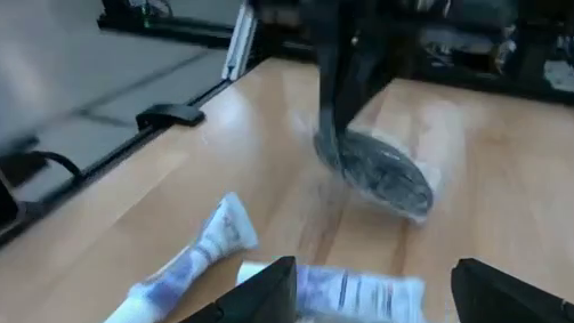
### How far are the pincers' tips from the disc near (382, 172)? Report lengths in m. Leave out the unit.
0.142

